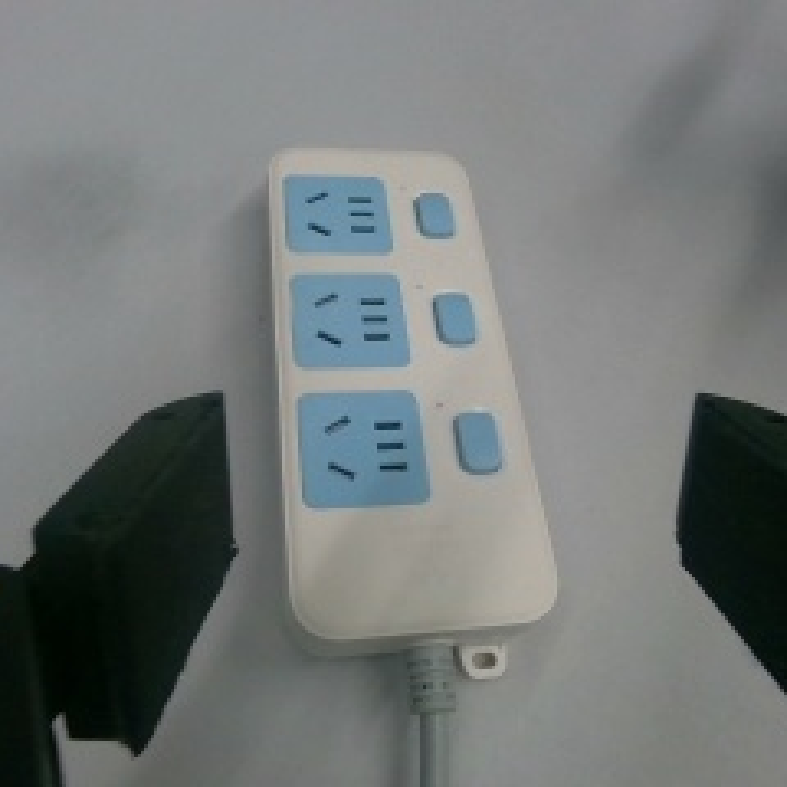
Please check if the power strip's width goes beyond 9 cm.
=> no
the depth at the small blue button seen at (477, 434)? Answer in a sentence.
=> The small blue button seen at (477, 434) has a depth from the camera of 20.2 cm.
